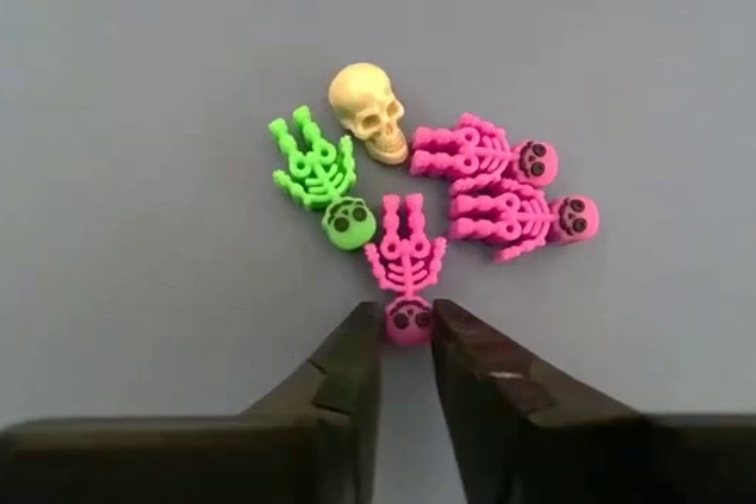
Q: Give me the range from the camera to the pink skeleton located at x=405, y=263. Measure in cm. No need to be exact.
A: 11
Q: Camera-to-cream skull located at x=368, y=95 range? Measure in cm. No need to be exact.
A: 10
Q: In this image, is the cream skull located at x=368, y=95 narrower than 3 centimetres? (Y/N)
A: Y
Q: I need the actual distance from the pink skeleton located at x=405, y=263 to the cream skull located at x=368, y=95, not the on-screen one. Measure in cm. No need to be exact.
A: 4
